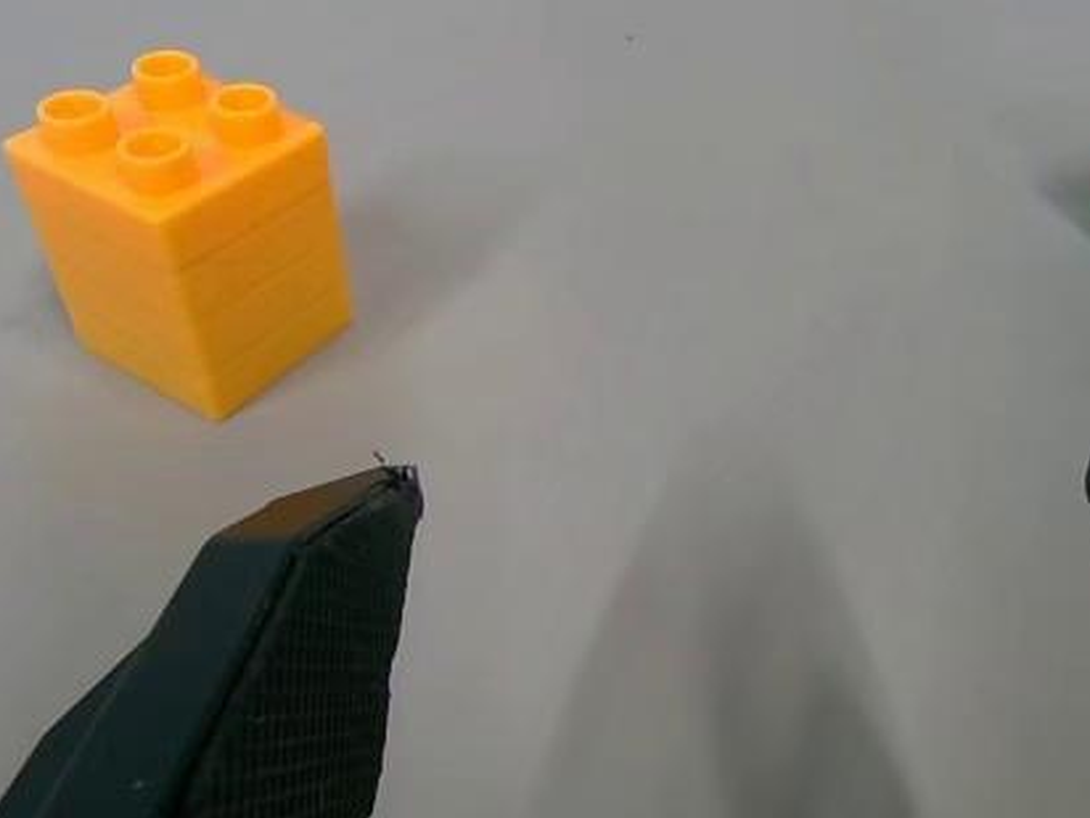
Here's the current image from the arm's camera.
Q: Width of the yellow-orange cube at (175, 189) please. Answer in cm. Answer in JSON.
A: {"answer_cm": 4.5}
